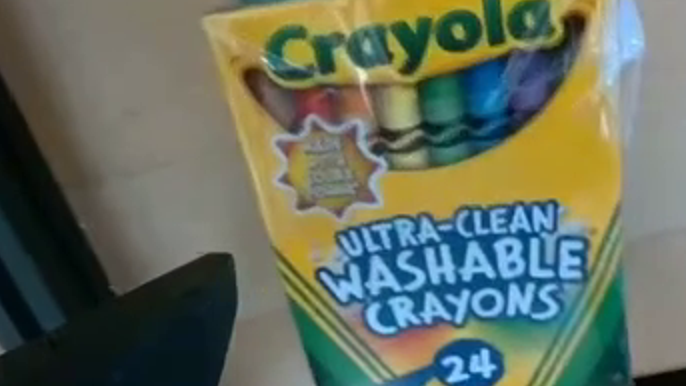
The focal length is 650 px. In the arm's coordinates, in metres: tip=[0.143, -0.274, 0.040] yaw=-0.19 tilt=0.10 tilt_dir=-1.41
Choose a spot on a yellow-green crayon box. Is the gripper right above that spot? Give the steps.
Yellow-green crayon box: at (421, 97)
Where the gripper would land: (449, 227)
Offset right in the picture ≈ -0.005 m
Offset up in the picture ≈ 0.027 m
Picture right, in the arm's axes = (cos(yaw), sin(yaw)) = (cos(-0.19), sin(-0.19)) = (0.982, -0.189)
Picture up, in the arm's axes = (-sin(yaw), cos(yaw)) = (0.189, 0.982)
Move = offset right * picture right + offset up * picture up = -0.005 * (0.982, -0.189) + 0.027 * (0.189, 0.982) = (0.000, 0.027) m
Target = tip + move = (0.143, -0.274) + (0.000, 0.027) = (0.143, -0.247) m
Distance to move = sqrt(0.000^2 + 0.027^2) = 0.027 m
Lined up (within 0.02 m)? 0.027 >= 0.02, so no
